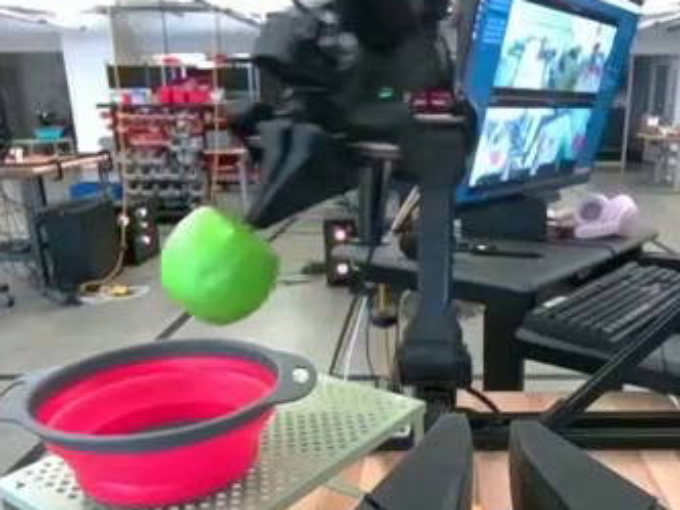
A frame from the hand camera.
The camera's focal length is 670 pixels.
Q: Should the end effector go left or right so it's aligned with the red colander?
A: Left
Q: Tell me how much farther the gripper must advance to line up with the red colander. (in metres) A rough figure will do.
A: ~0.33 meters
